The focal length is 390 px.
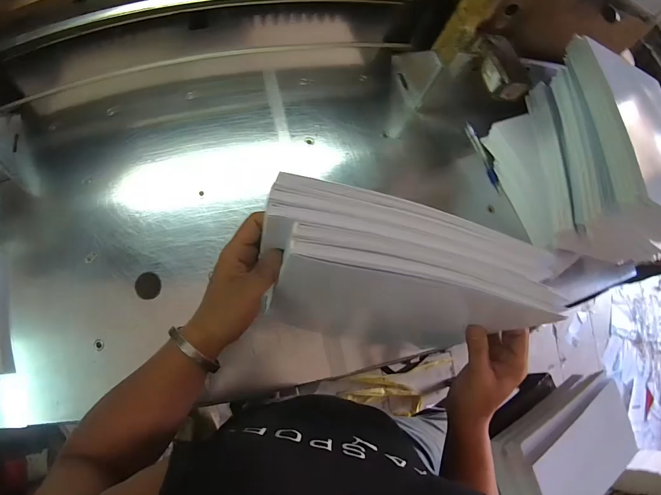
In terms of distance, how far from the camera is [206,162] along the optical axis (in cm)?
58.8

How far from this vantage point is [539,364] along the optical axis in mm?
1400

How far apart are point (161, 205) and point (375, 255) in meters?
0.411

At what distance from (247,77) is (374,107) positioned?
0.257 m

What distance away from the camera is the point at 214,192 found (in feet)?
1.900

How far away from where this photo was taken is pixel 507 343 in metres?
0.398

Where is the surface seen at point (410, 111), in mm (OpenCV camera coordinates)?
(154, -258, 705)

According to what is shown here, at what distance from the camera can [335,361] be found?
0.552 metres

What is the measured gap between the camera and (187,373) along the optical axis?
35.5 cm

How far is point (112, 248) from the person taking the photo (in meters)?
0.527

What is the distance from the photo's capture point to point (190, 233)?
0.562m

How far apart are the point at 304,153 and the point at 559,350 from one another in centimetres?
142.9

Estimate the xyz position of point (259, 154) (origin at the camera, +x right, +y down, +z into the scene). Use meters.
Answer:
(-0.112, -0.150, 0.612)

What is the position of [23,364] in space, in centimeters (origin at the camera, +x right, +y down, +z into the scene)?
(-45.9, 17.3, 43.7)

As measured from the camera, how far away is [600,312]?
1.506 metres
